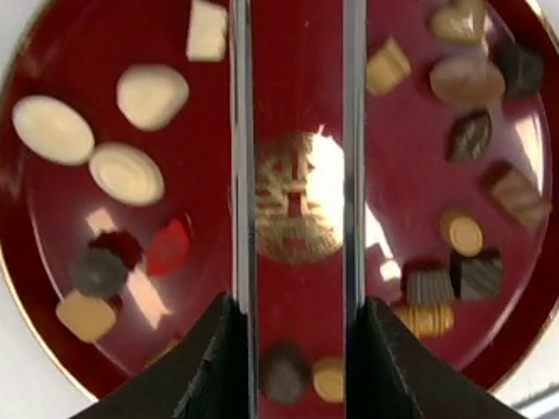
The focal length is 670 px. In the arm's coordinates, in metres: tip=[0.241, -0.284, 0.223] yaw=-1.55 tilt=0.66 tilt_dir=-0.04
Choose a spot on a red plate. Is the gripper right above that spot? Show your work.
Red plate: pixel (119, 16)
Where the gripper would land: (283, 180)
Offset right in the picture ≈ -0.080 m
Offset up in the picture ≈ 0.082 m
Picture right, in the arm's axes = (cos(yaw), sin(yaw)) = (cos(-1.55), sin(-1.55)) = (0.021, -1.000)
Picture up, in the arm's axes = (-sin(yaw), cos(yaw)) = (1.000, 0.021)
Move = offset right · picture right + offset up · picture up = -0.080 · (0.021, -1.000) + 0.082 · (1.000, 0.021) = (0.080, 0.082) m
Goal = tip + move = (0.241, -0.284) + (0.080, 0.082) = (0.321, -0.202) m
Distance to move = √(0.080² + 0.082²) = 0.115 m
Lined up (within 0.02 m)? 0.115 ≥ 0.02, so no
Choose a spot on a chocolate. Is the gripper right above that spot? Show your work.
Chocolate: pixel (472, 132)
Where the gripper would land: (283, 180)
Offset right in the picture ≈ 0.096 m
Offset up in the picture ≈ 0.026 m
Picture right, in the arm's axes = (cos(yaw), sin(yaw)) = (cos(-1.55), sin(-1.55)) = (0.021, -1.000)
Picture up, in the arm's axes = (-sin(yaw), cos(yaw)) = (1.000, 0.021)
Move = offset right · picture right + offset up · picture up = 0.096 · (0.021, -1.000) + 0.026 · (1.000, 0.021) = (0.028, -0.095) m
Goal = tip + move = (0.241, -0.284) + (0.028, -0.095) = (0.269, -0.379) m
Distance to move = √(0.028² + (-0.095)²) = 0.099 m
Lined up (within 0.02 m)? 0.099 ≥ 0.02, so no
